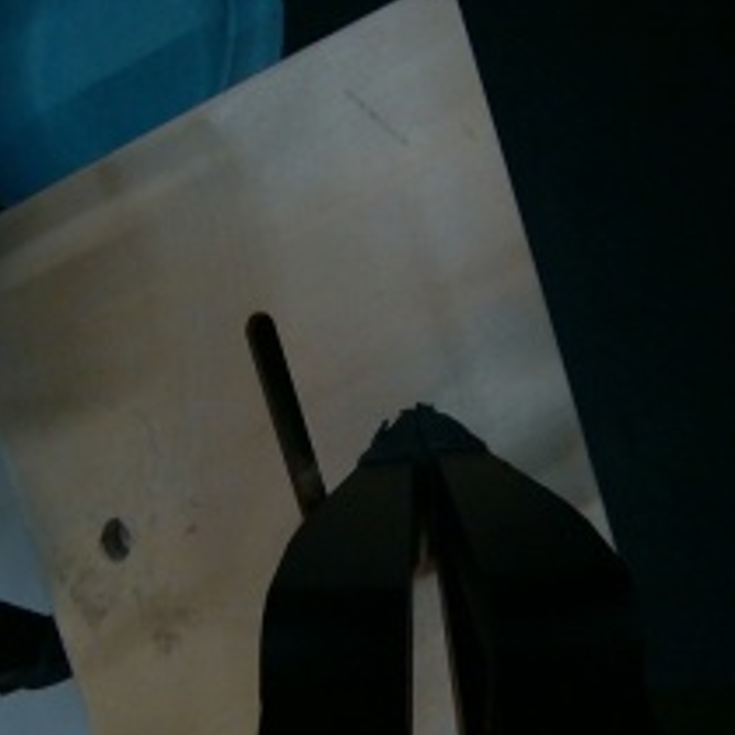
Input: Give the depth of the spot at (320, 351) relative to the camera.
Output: around 15 centimeters
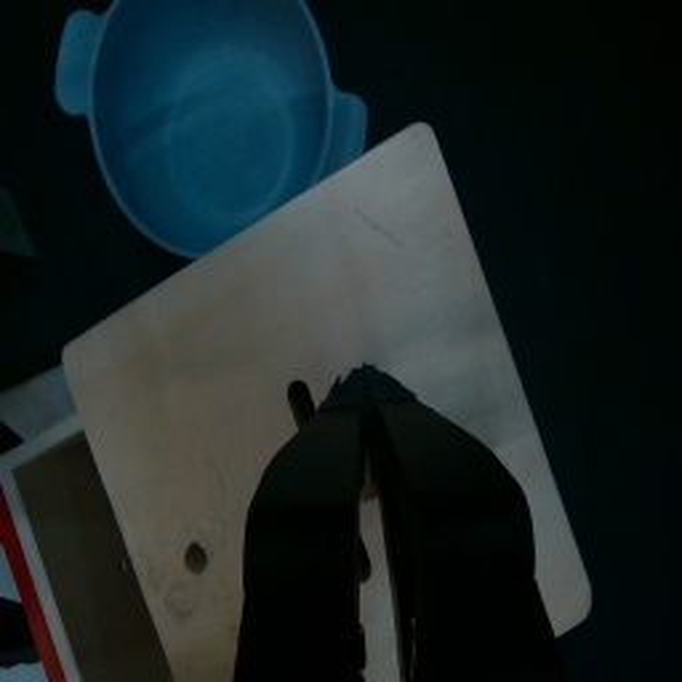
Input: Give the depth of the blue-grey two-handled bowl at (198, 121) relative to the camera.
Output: around 26 centimeters
